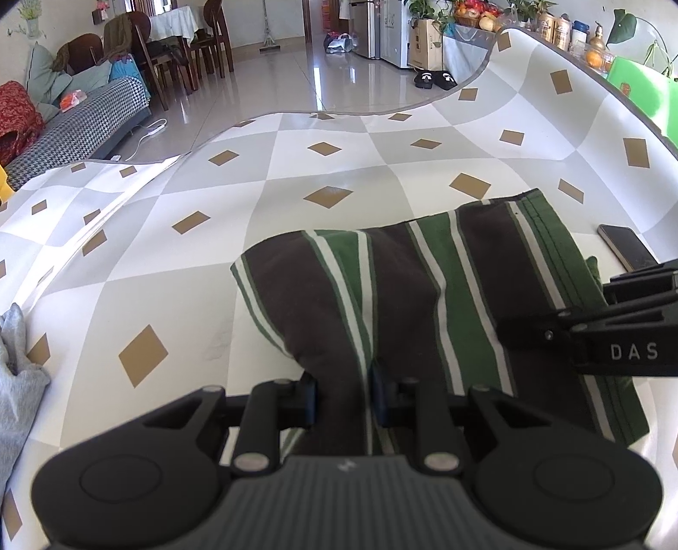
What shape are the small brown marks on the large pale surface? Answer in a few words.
Diamonds
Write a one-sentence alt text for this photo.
A black gripper holds a striped cloth over a patterned surface in a home with chairs and a sofa behind.
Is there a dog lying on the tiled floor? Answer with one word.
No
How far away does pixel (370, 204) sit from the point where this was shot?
roughly 342mm
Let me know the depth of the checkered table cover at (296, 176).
roughly 439mm
